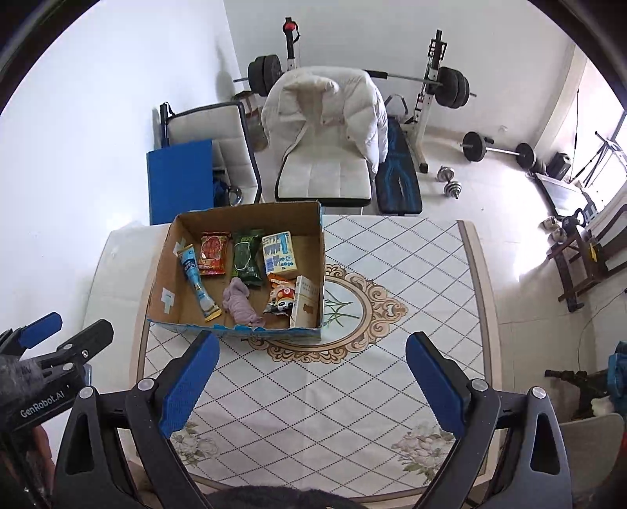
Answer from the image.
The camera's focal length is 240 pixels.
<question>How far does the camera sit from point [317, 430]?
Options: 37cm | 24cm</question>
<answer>37cm</answer>
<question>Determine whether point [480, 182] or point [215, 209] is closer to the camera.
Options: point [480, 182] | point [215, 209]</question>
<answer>point [215, 209]</answer>
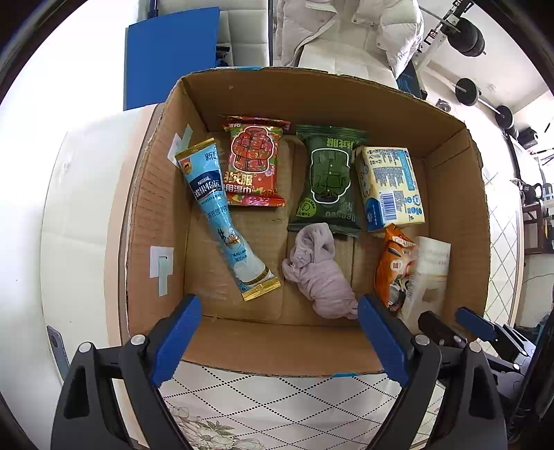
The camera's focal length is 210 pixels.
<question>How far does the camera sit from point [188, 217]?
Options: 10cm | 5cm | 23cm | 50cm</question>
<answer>23cm</answer>
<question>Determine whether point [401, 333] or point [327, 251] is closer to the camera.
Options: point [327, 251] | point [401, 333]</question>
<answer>point [401, 333]</answer>
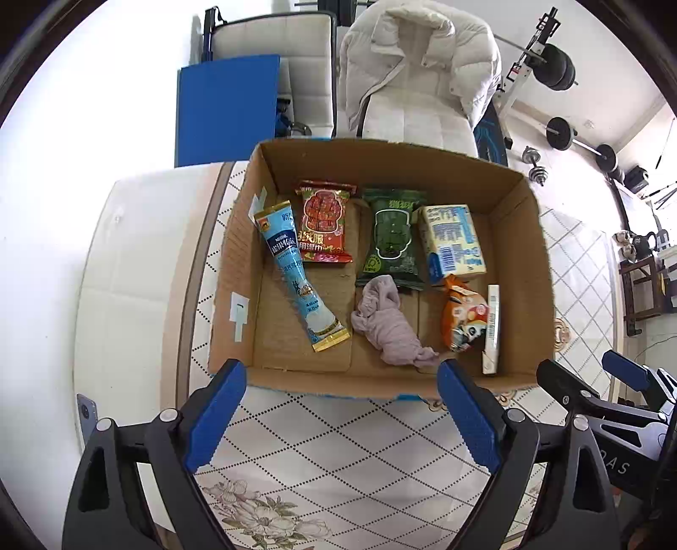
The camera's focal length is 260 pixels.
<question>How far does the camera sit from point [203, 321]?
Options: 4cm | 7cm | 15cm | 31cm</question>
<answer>31cm</answer>
